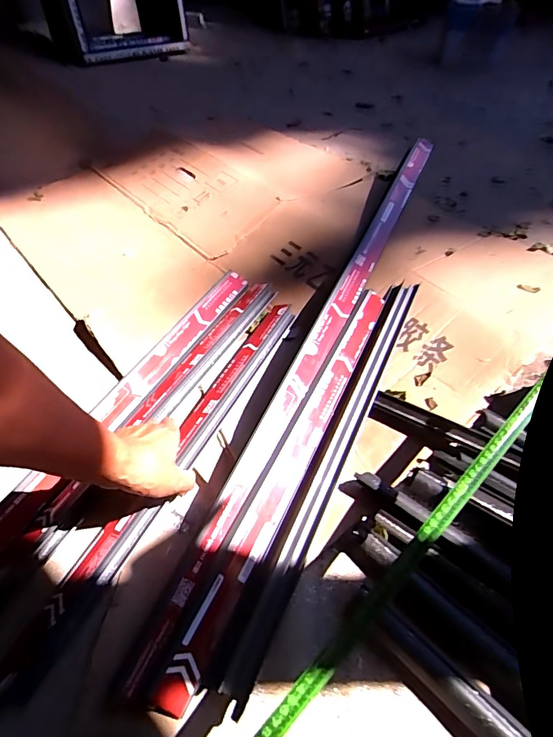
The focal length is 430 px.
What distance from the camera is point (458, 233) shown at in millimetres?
901

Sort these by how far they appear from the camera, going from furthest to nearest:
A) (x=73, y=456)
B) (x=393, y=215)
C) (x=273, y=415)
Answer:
(x=393, y=215) > (x=273, y=415) > (x=73, y=456)

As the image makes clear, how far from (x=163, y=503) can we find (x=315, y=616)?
224mm

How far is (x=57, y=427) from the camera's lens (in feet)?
1.20

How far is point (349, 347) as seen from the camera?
0.66 metres

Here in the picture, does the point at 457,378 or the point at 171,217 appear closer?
the point at 457,378

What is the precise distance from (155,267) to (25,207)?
44.3 cm

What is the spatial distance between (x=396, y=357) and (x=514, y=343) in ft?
0.58

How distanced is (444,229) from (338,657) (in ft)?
2.72

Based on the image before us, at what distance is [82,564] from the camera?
0.48m

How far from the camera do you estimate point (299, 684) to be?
35.9 centimetres

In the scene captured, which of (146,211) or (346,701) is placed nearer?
(346,701)

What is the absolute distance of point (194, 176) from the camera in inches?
40.58

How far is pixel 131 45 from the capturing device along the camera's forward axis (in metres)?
1.83

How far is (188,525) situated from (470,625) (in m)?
0.33

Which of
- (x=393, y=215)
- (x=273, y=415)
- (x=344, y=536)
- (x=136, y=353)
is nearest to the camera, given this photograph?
(x=344, y=536)

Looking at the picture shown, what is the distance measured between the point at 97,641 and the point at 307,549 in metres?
0.24

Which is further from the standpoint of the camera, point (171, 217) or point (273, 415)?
point (171, 217)

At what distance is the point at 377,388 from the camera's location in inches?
24.91

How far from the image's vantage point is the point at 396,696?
422mm

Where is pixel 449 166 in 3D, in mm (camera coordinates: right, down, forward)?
(483, -561, 1191)

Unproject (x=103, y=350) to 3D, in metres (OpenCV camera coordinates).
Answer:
(-0.287, -0.030, 0.708)

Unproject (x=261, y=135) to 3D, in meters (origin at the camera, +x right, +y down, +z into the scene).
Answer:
(-0.045, -0.685, 1.260)
